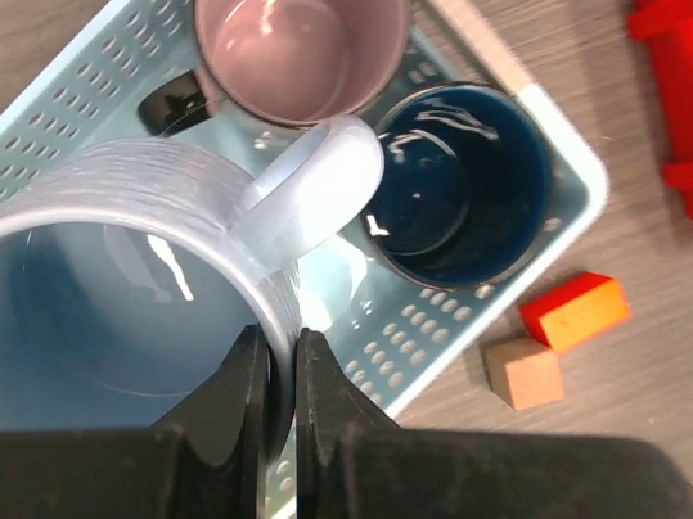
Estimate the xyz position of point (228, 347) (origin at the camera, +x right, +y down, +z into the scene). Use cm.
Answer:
(-3.8, 2.8, 17.4)

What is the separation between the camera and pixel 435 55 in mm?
248

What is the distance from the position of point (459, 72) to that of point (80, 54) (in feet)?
0.52

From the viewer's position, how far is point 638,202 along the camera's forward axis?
1.172 ft

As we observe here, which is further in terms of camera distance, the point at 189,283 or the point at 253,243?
the point at 189,283

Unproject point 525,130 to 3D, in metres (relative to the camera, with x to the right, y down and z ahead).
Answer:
(0.075, -0.055, 0.247)

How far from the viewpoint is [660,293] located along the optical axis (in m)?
0.37

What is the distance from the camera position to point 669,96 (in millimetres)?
340

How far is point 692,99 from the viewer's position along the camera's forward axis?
1.063ft

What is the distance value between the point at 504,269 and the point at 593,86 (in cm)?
15.7

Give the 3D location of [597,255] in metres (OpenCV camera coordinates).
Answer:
(0.152, -0.003, 0.357)

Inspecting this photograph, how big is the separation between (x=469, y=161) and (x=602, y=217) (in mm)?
104

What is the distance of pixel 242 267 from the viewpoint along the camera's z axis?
11.6 centimetres

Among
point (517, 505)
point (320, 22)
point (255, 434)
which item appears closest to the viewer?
point (517, 505)

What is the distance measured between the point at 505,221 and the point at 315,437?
225 millimetres

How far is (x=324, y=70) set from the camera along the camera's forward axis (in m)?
0.30

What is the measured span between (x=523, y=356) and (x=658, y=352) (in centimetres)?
10.9

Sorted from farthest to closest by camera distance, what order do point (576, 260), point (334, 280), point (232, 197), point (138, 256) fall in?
point (576, 260) > point (334, 280) > point (138, 256) > point (232, 197)

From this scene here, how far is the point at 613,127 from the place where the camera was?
1.141 feet

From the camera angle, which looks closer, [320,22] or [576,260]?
[320,22]

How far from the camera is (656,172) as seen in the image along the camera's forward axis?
1.170 feet

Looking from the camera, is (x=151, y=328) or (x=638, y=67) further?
(x=638, y=67)

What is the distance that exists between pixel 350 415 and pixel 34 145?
0.23 meters
